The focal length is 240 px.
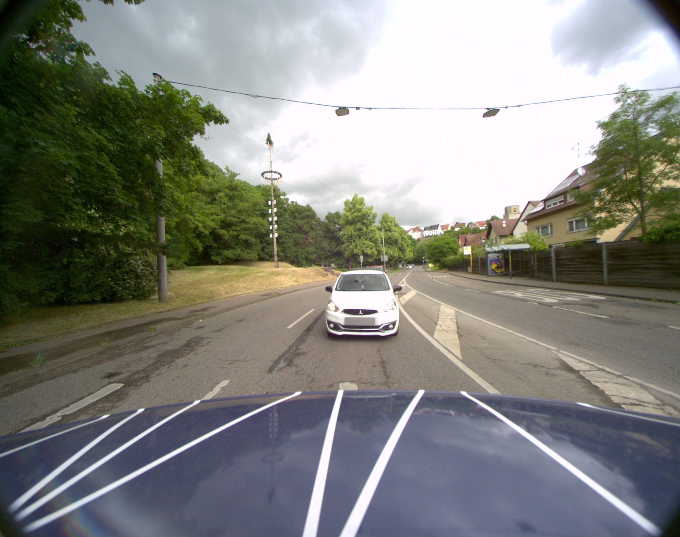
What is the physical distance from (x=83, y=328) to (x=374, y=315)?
332 inches

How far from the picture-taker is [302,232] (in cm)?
6360

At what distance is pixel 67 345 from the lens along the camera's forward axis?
5.58m

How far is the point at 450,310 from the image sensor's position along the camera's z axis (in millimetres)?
8813

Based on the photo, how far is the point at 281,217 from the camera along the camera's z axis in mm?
48545

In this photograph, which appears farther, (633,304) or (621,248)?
(621,248)

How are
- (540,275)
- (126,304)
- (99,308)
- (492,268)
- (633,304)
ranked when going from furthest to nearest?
(492,268) → (540,275) → (126,304) → (99,308) → (633,304)

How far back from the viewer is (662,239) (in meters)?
9.05

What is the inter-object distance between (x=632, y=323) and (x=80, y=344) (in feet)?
45.0

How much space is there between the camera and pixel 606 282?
37.3 feet

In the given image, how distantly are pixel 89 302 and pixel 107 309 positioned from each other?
189cm

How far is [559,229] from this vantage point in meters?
25.9

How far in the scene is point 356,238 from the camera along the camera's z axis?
147ft

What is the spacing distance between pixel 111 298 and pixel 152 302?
4.43 ft

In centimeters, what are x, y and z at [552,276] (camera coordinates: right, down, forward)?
(1300, 32, 1467)

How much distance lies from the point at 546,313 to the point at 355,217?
39.5 meters

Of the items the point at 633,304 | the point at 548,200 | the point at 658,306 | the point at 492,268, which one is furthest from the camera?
the point at 548,200

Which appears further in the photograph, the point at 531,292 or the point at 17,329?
the point at 531,292

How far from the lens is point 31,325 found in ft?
23.3

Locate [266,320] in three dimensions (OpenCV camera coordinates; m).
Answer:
(-2.52, 1.65, 8.01)

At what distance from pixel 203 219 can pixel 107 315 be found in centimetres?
1624

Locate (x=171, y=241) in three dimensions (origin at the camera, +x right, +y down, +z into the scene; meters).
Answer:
(-6.64, -1.17, 9.34)

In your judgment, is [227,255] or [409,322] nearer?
[409,322]
